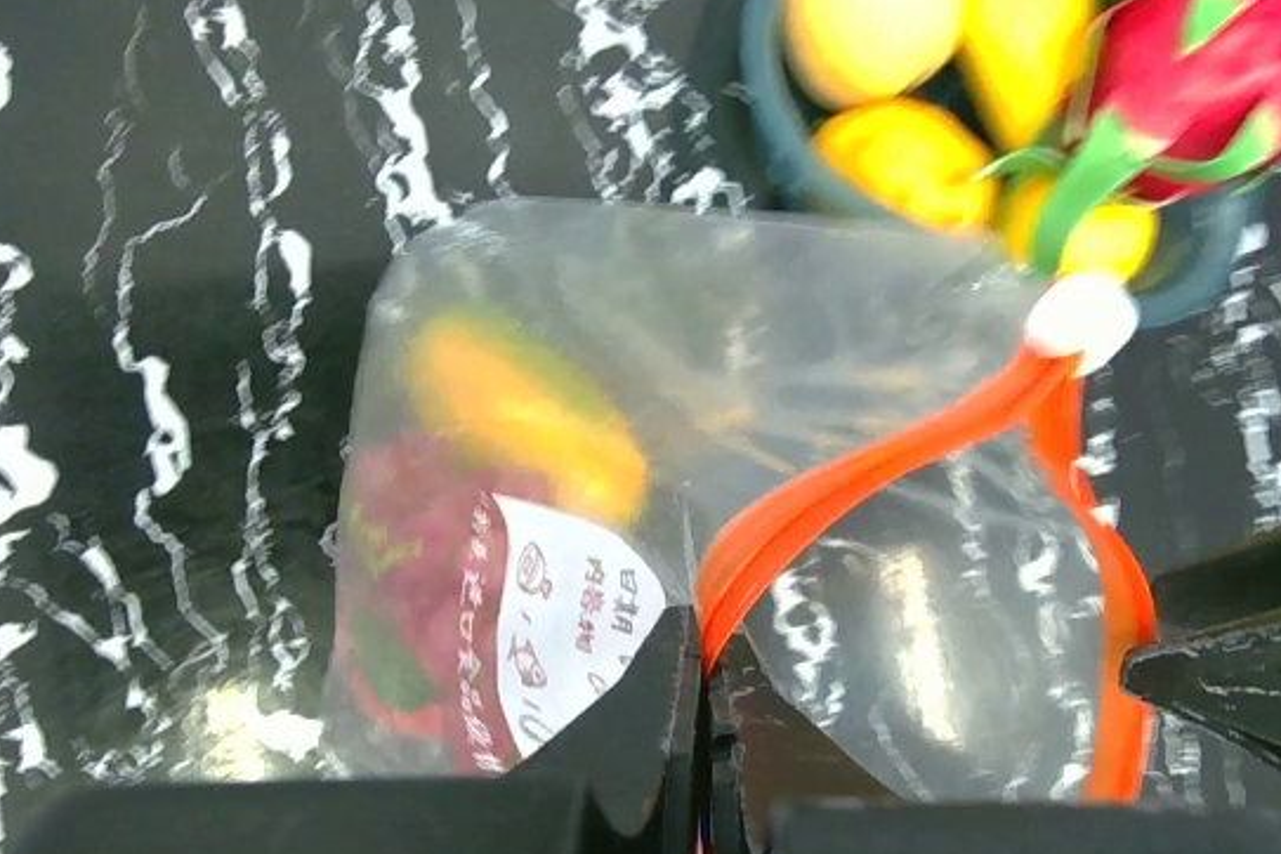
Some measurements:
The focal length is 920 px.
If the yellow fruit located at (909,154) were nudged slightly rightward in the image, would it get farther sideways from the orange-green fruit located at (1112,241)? No
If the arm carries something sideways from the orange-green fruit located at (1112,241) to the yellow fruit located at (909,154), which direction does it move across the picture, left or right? Left
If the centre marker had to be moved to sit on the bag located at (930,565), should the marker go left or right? Right
